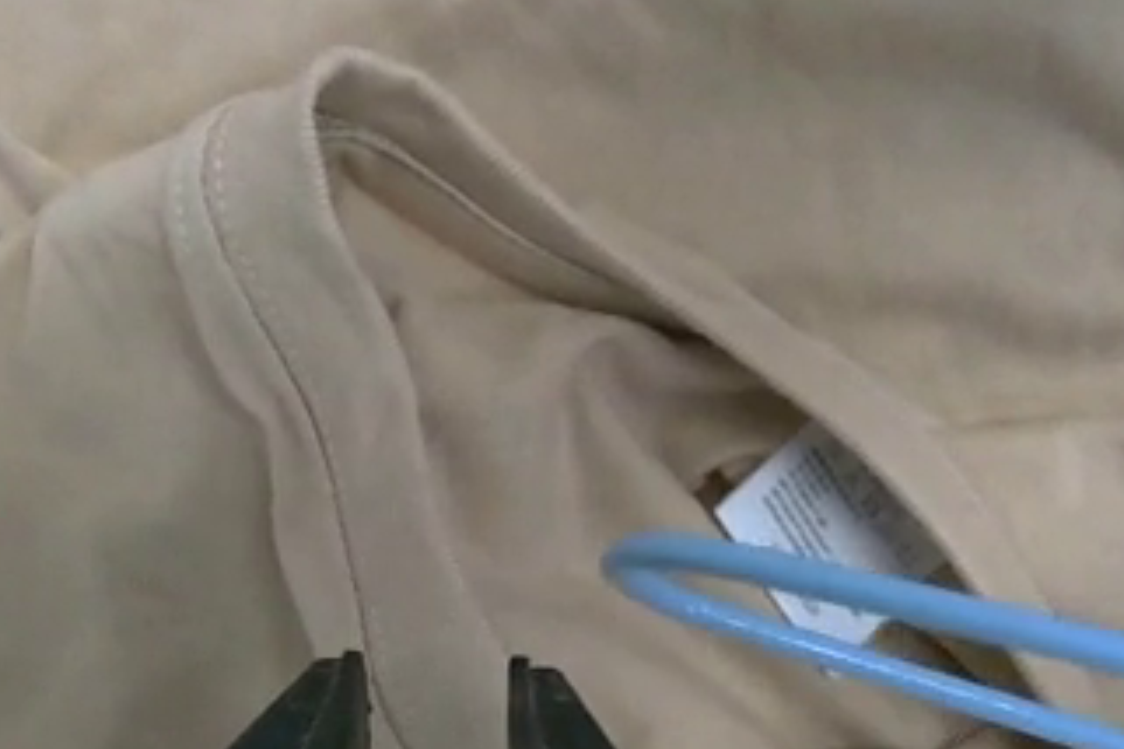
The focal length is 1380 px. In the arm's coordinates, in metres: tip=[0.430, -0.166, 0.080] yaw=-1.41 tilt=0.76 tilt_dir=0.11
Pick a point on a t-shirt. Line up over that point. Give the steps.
T-shirt: pixel (765, 99)
Spot straight below the gripper: (432, 640)
Error right in the picture ≈ 0.049 m
Error up in the picture ≈ 0.072 m
Picture right, in the arm's axes = (cos(yaw), sin(yaw)) = (cos(-1.41), sin(-1.41)) = (0.160, -0.987)
Picture up, in the arm's axes = (-sin(yaw), cos(yaw)) = (0.987, 0.160)
Move = error right * picture right + error up * picture up = 0.049 * (0.160, -0.987) + 0.072 * (0.987, 0.160) = (0.079, -0.037) m
Target = tip + move = (0.430, -0.166) + (0.079, -0.037) = (0.509, -0.203) m
Length of the move = sqrt(0.079^2 + (-0.037)^2) = 0.087 m
Lined up before the move (within 0.02 m)? 0.087 >= 0.02, so no
